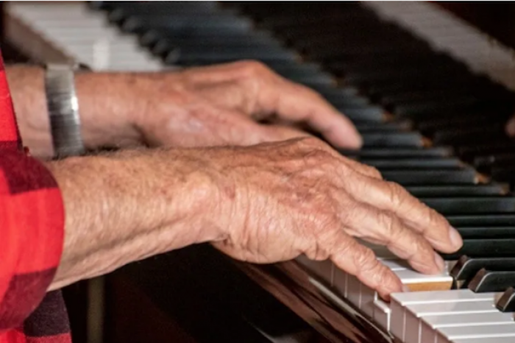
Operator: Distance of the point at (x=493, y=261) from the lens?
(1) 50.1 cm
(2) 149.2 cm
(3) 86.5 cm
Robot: (3) 86.5 cm
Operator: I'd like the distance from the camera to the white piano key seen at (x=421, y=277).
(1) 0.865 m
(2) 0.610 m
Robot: (1) 0.865 m
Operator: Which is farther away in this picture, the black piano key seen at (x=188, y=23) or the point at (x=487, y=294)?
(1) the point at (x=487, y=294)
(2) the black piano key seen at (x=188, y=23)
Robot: (2) the black piano key seen at (x=188, y=23)
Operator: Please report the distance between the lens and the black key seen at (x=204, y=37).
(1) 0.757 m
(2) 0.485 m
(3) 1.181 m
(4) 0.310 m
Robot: (3) 1.181 m
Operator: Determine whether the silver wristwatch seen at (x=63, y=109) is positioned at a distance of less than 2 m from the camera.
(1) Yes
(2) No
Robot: (1) Yes
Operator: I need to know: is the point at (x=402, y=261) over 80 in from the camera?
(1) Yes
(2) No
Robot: (2) No
